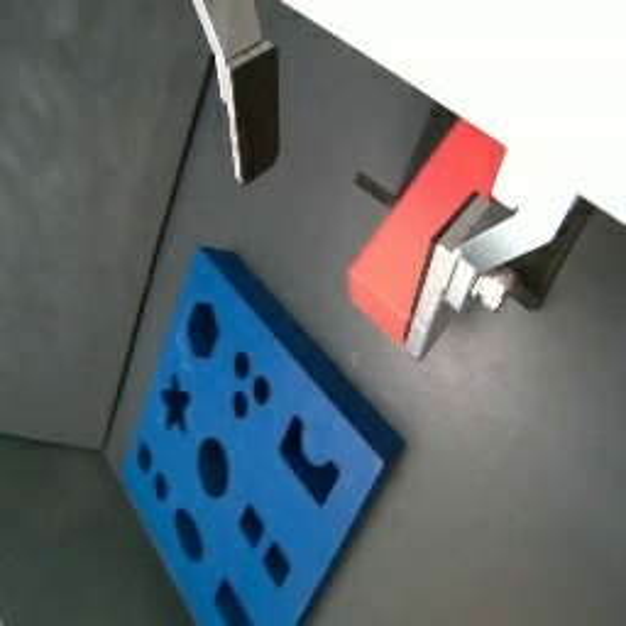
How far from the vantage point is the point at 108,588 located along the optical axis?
17.29 inches

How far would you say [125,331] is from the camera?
495 mm

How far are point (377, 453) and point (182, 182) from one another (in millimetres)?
329

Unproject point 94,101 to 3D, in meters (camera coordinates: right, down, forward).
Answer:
(-0.226, -0.172, 0.406)

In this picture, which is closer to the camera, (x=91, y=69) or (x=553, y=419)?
(x=553, y=419)

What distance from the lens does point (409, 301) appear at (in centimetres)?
19.7

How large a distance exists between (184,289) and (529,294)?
0.974 feet

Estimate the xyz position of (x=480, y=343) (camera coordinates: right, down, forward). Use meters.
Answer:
(0.129, 0.015, 0.281)

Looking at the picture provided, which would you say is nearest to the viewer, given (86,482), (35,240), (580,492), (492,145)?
(492,145)

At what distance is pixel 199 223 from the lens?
43.7 centimetres

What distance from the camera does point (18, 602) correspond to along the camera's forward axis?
1.324 ft

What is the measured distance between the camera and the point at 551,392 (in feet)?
0.84

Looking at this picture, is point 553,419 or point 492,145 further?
point 553,419

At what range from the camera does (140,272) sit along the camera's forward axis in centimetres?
47.5

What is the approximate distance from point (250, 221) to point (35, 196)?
9.78 inches

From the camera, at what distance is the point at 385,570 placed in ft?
1.05

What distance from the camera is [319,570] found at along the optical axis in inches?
11.72

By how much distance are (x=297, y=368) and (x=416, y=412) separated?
99 millimetres

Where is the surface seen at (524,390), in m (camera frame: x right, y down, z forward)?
(0.153, 0.039, 0.265)

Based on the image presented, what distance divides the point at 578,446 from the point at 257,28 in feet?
0.88

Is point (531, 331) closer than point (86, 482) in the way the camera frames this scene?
Yes

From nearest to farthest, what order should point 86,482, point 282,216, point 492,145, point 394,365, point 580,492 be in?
point 492,145
point 580,492
point 394,365
point 282,216
point 86,482

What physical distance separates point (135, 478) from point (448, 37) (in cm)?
44.8
